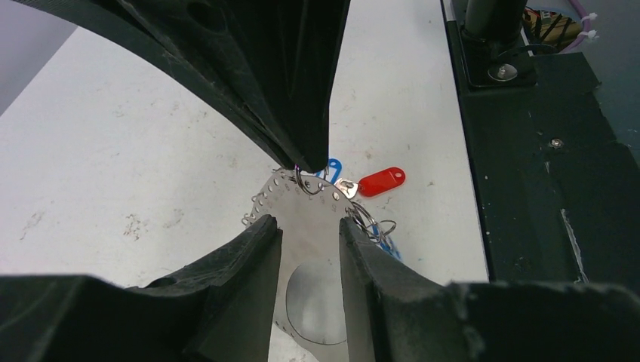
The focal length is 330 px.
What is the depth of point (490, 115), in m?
0.343
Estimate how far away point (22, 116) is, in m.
0.512
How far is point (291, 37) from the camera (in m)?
0.108
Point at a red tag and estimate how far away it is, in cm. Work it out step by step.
Position in the image: (385, 180)
Edge pixels: (359, 190), (404, 173)
Size in the image = √((404 − 359)² + (190 − 173)²) = 48 px
True size ≈ 4.8 cm
Distance = focal length × true size / size in the image = 330 × 4.8 / 48 = 33.0 cm
